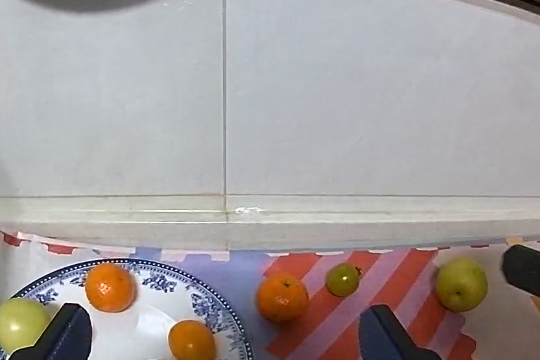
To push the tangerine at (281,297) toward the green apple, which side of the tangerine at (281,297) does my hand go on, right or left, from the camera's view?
left

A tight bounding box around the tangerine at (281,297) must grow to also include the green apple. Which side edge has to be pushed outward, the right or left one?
right

